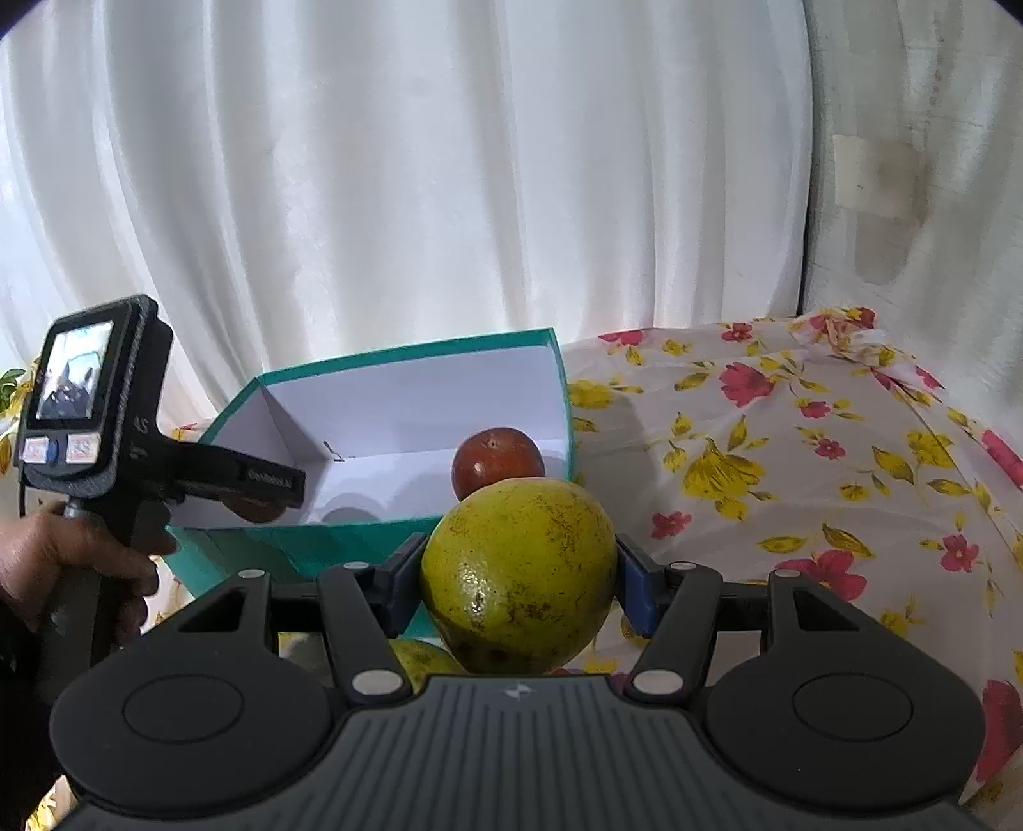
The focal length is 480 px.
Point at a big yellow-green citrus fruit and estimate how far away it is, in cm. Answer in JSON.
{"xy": [520, 576], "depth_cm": 9.8}
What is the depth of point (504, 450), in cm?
34.1
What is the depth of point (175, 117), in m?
0.329
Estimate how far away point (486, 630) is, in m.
0.096
